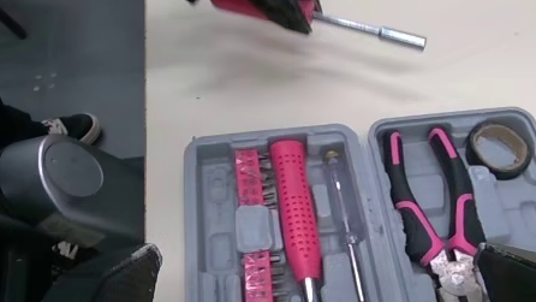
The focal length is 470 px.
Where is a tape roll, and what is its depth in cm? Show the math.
Pixel: (495, 146)
Edge pixels: (469, 134), (528, 165)
Apparent span = sqrt((528 - 469)**2 + (165 - 134)**2) = 67 px
True span ~ 4.4 cm
Depth = focal length * true span / apparent span = 470 * 4.4 / 67 = 30.9 cm
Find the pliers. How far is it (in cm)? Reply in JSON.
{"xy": [447, 260], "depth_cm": 28.2}
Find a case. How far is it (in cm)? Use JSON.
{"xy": [530, 212], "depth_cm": 29.9}
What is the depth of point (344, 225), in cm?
29.8
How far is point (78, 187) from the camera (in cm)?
40.7
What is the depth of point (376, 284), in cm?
27.4
